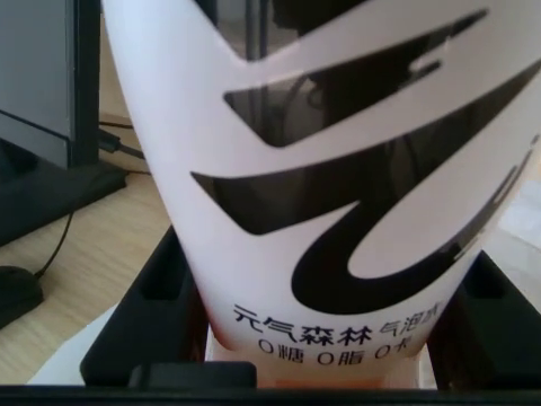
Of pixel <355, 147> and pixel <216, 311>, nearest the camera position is pixel <355, 147>.
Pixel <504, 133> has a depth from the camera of 5 centimeters.
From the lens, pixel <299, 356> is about 7 centimeters away.
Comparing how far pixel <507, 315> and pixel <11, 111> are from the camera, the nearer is pixel <507, 315>.
